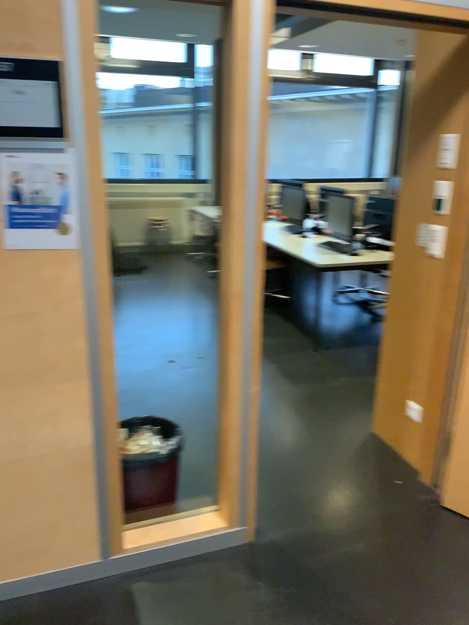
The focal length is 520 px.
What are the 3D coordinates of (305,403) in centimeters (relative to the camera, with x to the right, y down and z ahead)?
(46, 63, 336)

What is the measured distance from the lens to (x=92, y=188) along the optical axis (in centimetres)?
158

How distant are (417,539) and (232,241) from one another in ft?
4.86

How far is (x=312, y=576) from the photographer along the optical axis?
6.49 feet

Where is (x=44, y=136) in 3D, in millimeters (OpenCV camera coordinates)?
(-541, -483, 1485)

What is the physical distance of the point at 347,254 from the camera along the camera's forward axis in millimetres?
4406

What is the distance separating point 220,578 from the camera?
1967 millimetres

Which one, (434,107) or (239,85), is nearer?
(239,85)

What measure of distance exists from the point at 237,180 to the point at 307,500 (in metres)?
1.52

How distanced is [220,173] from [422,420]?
157 centimetres

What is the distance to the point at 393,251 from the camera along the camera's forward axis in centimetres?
269

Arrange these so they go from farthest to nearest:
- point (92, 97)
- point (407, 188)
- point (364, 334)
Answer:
point (364, 334), point (407, 188), point (92, 97)

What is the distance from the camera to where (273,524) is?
225 cm

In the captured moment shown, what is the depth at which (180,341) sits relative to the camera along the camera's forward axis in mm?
4281

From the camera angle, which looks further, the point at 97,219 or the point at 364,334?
the point at 364,334

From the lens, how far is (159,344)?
13.9ft

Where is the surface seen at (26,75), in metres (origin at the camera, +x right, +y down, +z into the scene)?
(-0.57, -0.63, 1.43)

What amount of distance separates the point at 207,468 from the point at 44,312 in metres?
1.23

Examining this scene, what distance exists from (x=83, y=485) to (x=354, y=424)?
1.77 m

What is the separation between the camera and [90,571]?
194cm

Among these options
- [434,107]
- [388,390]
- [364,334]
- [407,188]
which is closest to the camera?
[434,107]

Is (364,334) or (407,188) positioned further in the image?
(364,334)

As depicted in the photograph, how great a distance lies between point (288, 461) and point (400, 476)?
22.2 inches
